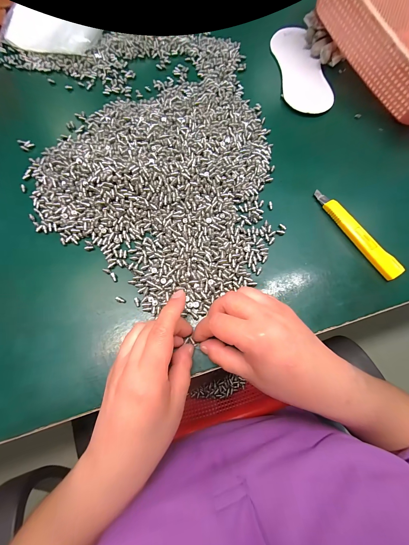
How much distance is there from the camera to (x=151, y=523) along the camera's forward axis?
0.555 ft

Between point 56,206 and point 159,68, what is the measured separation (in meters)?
0.285

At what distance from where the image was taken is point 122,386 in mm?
169

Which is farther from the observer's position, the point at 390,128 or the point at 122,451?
the point at 390,128

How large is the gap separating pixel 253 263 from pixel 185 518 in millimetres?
224

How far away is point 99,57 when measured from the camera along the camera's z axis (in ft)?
1.191

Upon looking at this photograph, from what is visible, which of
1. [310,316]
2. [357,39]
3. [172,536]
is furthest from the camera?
[357,39]

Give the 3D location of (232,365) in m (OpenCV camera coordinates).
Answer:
(0.026, 0.085, 0.206)

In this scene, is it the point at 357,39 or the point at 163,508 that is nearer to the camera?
the point at 163,508

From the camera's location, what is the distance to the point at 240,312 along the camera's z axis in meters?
0.199

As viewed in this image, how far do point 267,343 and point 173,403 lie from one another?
0.297 ft

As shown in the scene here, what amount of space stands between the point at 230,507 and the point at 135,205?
0.293m

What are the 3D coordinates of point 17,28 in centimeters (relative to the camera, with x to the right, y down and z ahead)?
(-29.4, -38.4, 35.8)

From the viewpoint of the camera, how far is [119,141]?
0.992 feet

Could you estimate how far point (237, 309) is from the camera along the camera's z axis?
20.1cm

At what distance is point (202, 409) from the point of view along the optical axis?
333mm

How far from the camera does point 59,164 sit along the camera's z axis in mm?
288

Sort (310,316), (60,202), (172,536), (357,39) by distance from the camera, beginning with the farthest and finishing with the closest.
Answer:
(357,39) > (60,202) > (310,316) > (172,536)

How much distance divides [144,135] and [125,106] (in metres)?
0.073

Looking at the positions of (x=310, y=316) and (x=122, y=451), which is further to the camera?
(x=310, y=316)

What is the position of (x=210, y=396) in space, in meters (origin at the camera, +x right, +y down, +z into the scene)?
(0.009, 0.189, 0.348)

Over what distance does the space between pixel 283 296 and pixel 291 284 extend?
0.018 meters

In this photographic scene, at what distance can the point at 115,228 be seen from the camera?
0.880 ft
